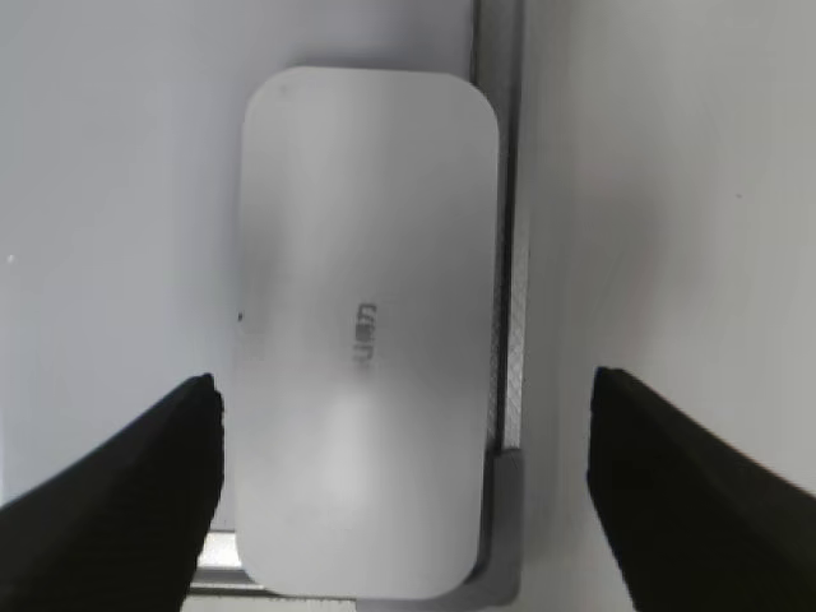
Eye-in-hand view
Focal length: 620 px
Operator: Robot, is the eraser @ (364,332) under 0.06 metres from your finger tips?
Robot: Yes
